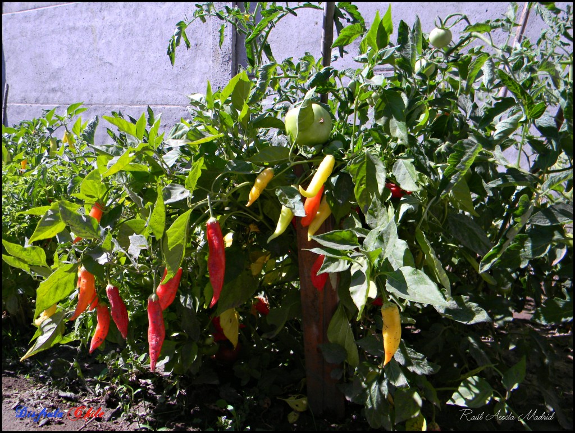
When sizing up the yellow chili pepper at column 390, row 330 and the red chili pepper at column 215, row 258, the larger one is the red chili pepper.
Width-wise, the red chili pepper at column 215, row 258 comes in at 2 cm.
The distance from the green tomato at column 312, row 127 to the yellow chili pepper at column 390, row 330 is 31 cm.
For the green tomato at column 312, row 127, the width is 7 cm.
